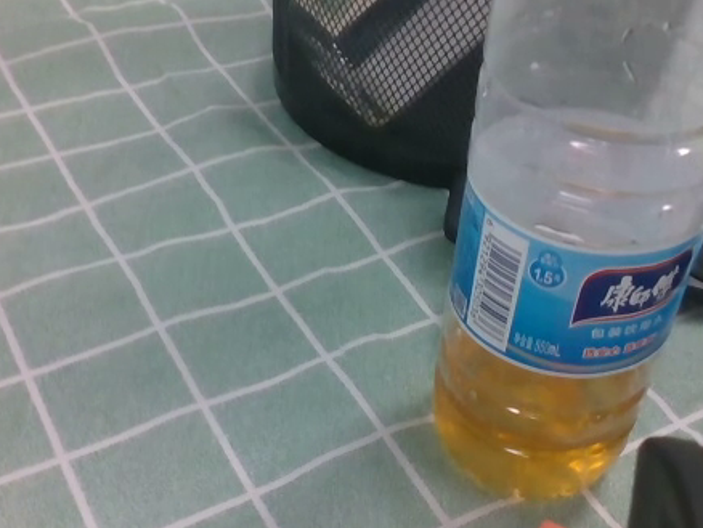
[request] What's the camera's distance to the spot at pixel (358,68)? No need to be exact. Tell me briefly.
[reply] Close to 40 cm.
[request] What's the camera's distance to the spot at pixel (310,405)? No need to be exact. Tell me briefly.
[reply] Close to 32 cm.
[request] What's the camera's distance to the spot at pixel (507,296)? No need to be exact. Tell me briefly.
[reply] Close to 25 cm.
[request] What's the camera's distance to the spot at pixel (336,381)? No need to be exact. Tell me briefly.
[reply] Close to 33 cm.
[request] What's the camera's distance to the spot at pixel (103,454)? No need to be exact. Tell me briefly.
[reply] Close to 30 cm.
